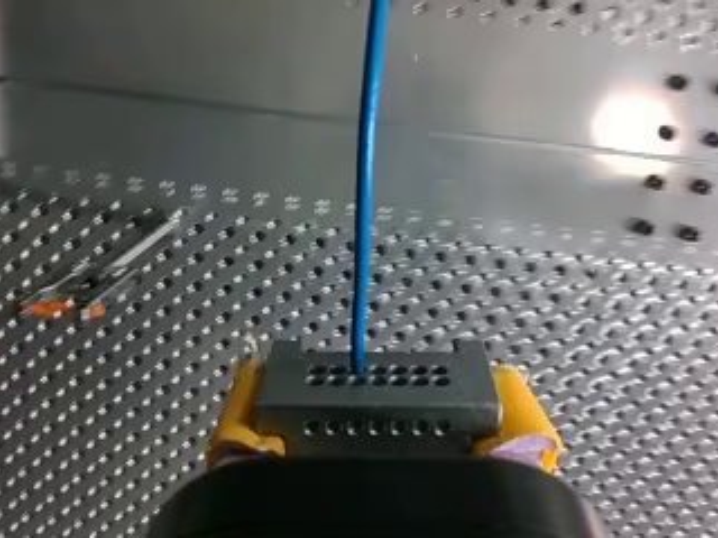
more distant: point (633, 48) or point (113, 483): point (113, 483)
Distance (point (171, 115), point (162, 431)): 22.3 centimeters
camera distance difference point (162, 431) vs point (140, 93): 6.8 centimeters
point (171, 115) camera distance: 42.3 centimeters
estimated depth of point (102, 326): 46.4 centimeters
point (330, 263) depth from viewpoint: 45.0 centimeters
